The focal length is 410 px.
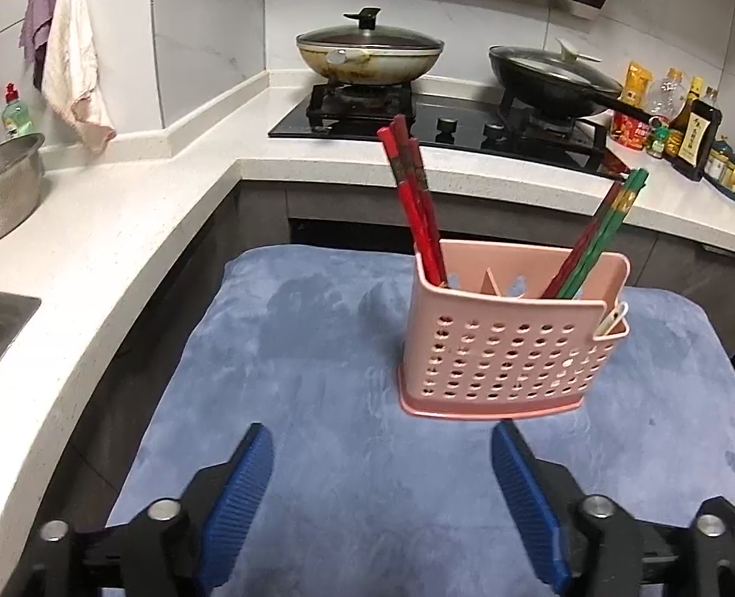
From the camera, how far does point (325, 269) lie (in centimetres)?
50.8

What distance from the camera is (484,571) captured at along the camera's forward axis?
248mm

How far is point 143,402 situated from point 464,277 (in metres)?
0.395

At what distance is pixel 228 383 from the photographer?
37.2 cm

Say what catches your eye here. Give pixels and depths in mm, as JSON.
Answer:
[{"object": "pink caddy", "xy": [512, 344], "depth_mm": 287}, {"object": "blue mat", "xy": [311, 486], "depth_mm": 301}]

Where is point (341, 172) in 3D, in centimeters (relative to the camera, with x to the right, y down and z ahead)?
(-4.2, -20.5, 64.5)

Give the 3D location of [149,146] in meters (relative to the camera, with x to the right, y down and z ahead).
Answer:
(-0.390, -0.275, 0.627)

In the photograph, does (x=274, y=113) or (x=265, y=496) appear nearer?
(x=265, y=496)

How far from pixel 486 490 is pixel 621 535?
0.270 m

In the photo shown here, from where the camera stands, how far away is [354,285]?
0.485 meters

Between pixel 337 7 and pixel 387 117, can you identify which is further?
pixel 337 7

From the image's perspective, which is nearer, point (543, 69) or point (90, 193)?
point (90, 193)

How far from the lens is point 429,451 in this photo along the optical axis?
0.329m

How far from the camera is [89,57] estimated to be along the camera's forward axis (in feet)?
1.620

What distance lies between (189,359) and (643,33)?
1.389 m

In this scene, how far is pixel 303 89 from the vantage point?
104.8 cm

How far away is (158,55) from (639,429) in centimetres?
85.6

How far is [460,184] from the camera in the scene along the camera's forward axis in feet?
2.093
